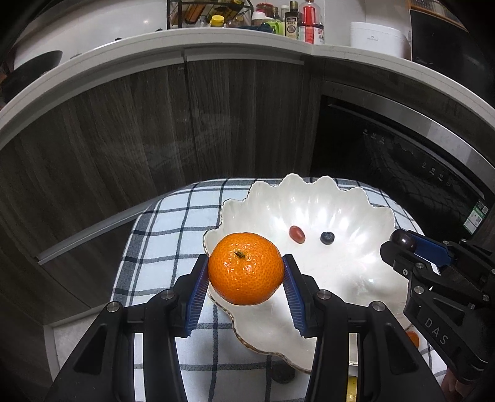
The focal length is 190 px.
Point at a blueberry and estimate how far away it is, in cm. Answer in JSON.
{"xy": [327, 237], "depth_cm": 27.1}
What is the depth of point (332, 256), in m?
0.259
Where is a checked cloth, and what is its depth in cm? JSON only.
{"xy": [220, 370], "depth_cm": 15.3}
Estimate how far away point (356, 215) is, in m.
0.277
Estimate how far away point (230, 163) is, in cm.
51.7
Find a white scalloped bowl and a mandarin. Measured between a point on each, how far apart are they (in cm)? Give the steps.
White scalloped bowl: at (348, 267), depth ≈ 24.3 cm
Mandarin: at (244, 263), depth ≈ 9.6 cm
Difference across the image ≈ 16.2 cm
Depth difference = 24.3 - 9.6 = 14.7 cm
Distance = sqrt(difference across the image^2 + depth difference^2) = sqrt(16.2^2 + 14.7^2) = 21.9 cm
